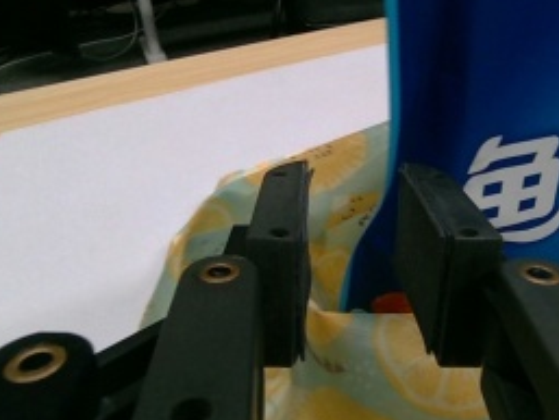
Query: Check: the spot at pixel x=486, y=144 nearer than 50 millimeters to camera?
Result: No
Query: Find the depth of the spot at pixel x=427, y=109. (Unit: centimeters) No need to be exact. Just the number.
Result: 11
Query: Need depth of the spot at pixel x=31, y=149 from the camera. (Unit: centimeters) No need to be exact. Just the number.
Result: 38
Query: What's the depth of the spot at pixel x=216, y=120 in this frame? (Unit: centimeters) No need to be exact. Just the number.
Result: 40
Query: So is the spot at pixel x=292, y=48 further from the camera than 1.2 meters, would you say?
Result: No
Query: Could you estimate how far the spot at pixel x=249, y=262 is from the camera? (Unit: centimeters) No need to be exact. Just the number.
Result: 8
